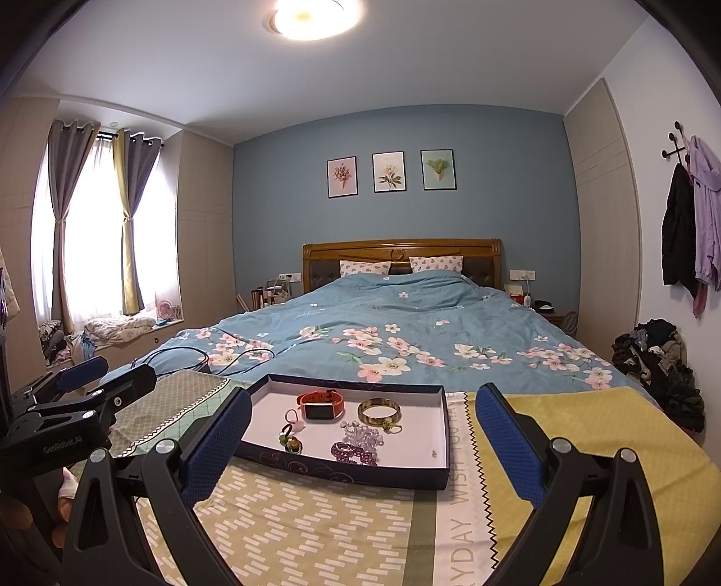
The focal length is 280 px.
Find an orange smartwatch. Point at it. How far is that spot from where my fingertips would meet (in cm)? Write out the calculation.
Where the fingertips would meet: pixel (364, 388), depth: about 12.9 cm
Orange smartwatch: pixel (321, 405), depth: about 37.2 cm
Ahead = object depth - fingertip depth = 37.2 - 12.9 = 24.3 cm
Right of the fingertips: about -5.8 cm
Down from the fingertips: about 9.5 cm
Total distance = sqrt(ahead^2 + right^2 + down^2) = sqrt(24.3^2 + (-5.8)^2 + 9.5^2) = 26.7 cm
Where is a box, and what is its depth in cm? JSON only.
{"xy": [414, 458], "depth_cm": 28.6}
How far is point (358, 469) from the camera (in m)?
0.244
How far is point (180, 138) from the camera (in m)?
1.890
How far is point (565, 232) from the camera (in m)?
1.973
